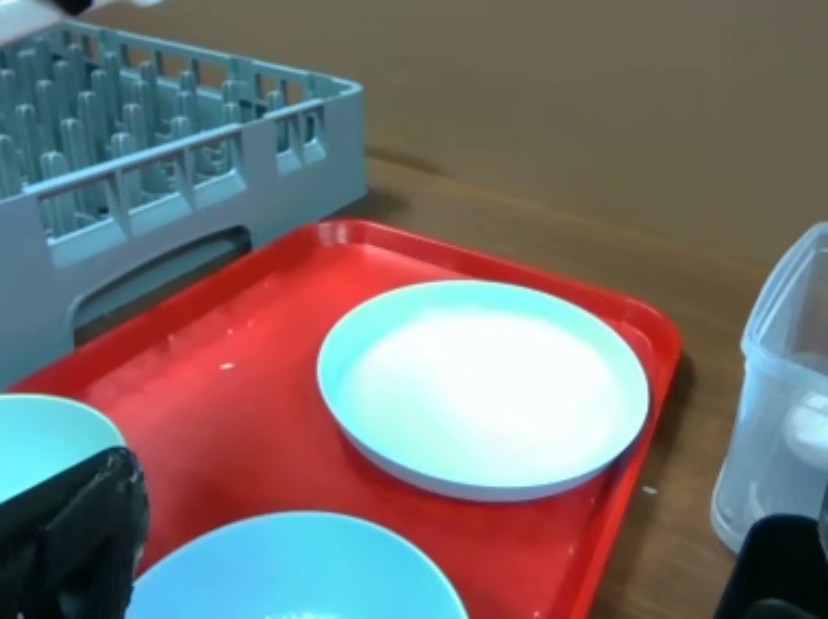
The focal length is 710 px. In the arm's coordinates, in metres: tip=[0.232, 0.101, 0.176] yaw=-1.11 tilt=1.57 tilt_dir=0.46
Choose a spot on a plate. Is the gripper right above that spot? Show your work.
Plate: pixel (483, 387)
Spot straight below the gripper: below the image
Error right in the image ≈ 0.017 m
Error up in the image ≈ 0.261 m
Image right, in the arm's axes = (cos(yaw), sin(yaw)) = (cos(-1.11), sin(-1.11)) = (0.445, -0.896)
Image up, in the arm's axes = (-sin(yaw), cos(yaw)) = (0.896, 0.445)
Move = error right × image right + error up × image up = 0.017 × (0.445, -0.896) + 0.261 × (0.896, 0.445) = (0.241, 0.101) m
New position = tip + move = (0.232, 0.101) + (0.241, 0.101) = (0.473, 0.202) m
Length of the move = √(0.241² + 0.101²) = 0.261 m
Lined up (within 0.02 m)? 0.261 ≥ 0.02, so no
